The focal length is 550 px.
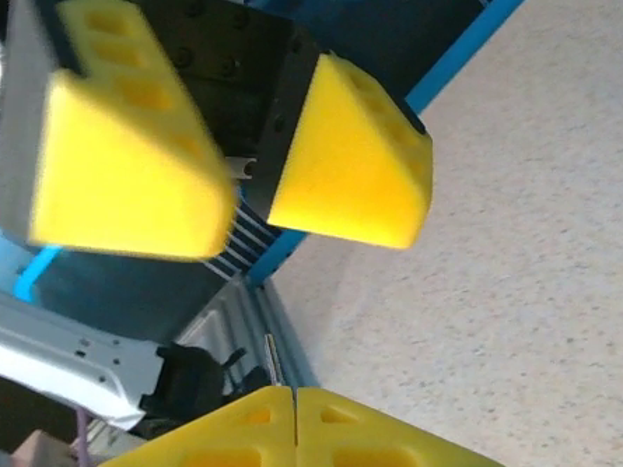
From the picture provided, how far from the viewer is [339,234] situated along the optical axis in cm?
15.7

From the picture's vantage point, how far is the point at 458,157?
60.2 centimetres

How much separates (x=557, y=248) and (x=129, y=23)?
406 millimetres

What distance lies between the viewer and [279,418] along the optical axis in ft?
0.26

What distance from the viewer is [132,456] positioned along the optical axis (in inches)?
2.74

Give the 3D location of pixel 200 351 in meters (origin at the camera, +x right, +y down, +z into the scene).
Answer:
(-0.102, 0.108, 0.502)

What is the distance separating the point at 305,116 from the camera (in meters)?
0.17

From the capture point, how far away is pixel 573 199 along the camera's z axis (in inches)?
18.04

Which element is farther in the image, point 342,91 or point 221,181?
point 342,91

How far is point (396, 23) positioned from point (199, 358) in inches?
20.34

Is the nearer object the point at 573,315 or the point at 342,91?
the point at 342,91

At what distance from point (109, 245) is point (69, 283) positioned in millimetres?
719

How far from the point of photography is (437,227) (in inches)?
22.10

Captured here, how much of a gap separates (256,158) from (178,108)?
8.5 cm

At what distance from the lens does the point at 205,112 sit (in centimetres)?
17.2

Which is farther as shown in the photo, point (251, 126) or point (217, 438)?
point (251, 126)

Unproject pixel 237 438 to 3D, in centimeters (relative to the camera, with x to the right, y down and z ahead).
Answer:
(-1.0, 2.7, 7.4)

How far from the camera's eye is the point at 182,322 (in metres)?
0.83

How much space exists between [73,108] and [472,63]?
67.5 cm

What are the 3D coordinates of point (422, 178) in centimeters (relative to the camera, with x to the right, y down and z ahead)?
(2.8, -1.4, 14.0)

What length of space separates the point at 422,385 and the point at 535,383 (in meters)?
0.10

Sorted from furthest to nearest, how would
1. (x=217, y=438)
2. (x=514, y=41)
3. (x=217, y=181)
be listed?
(x=514, y=41), (x=217, y=181), (x=217, y=438)

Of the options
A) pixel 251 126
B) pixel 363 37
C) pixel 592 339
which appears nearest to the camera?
pixel 251 126
